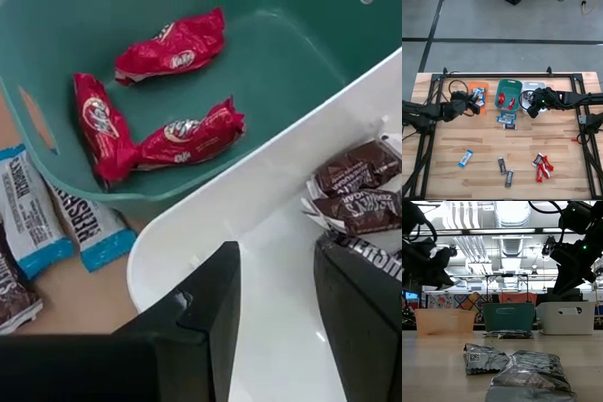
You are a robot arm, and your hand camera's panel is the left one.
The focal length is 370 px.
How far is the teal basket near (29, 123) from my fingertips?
140 mm.

